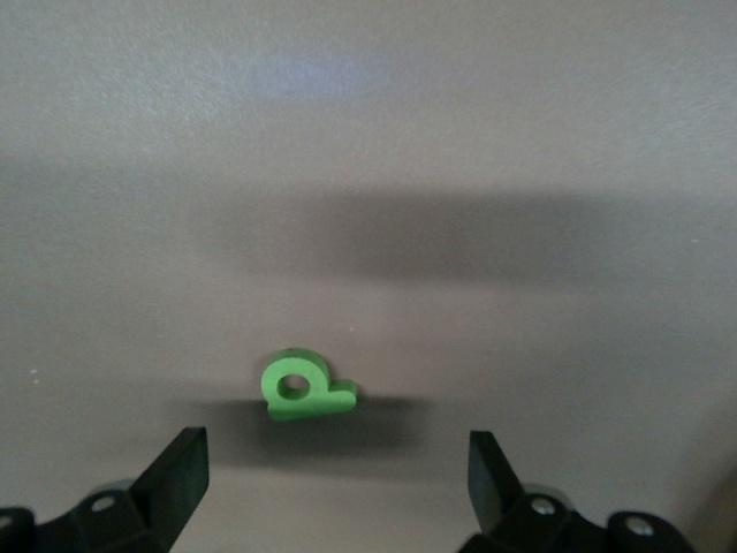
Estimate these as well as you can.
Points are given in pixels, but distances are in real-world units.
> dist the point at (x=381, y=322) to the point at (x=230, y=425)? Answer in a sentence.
It comes to 7.2 centimetres.
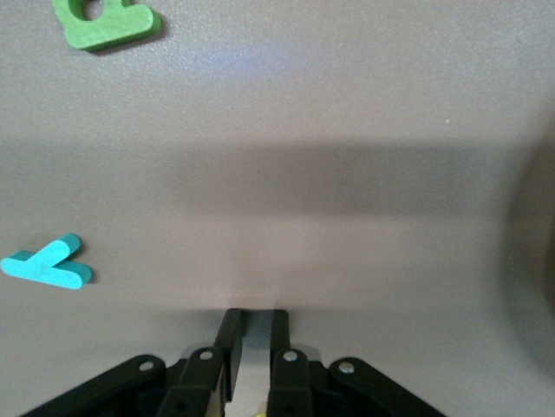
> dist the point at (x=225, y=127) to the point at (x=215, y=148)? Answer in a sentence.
It comes to 0.9 centimetres.
